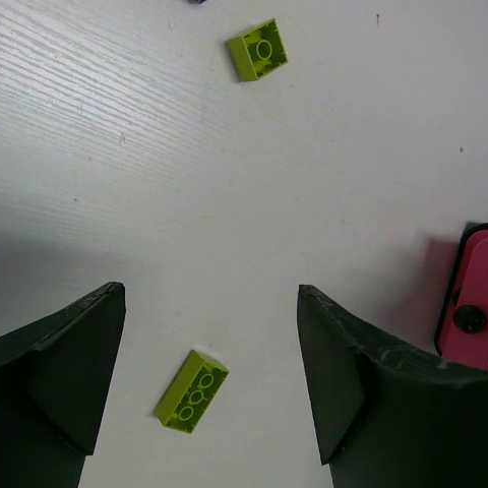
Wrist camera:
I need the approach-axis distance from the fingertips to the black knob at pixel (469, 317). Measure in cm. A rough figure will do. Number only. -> 12
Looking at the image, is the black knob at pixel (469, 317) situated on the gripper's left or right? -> right
